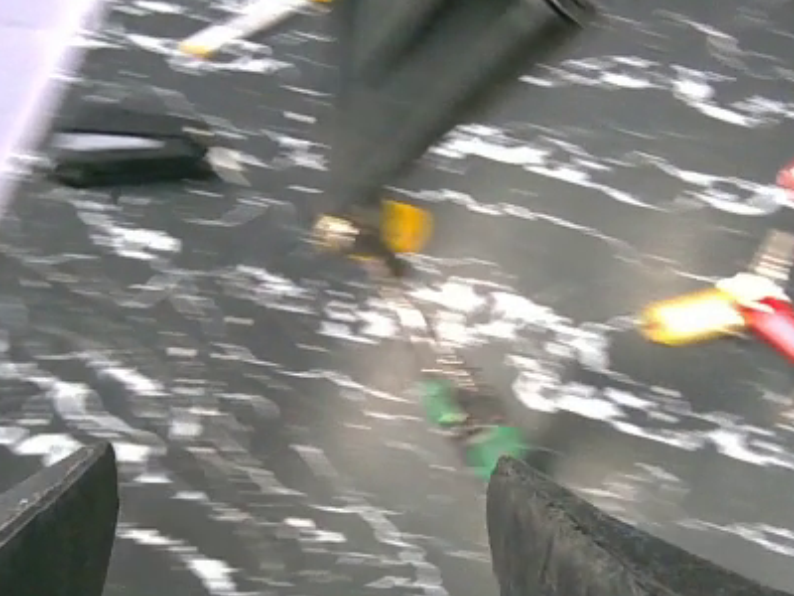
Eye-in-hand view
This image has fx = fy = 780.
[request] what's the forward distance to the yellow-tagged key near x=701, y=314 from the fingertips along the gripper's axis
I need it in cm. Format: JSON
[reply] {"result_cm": 20.4}
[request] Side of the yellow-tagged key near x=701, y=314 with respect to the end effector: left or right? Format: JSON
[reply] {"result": "right"}
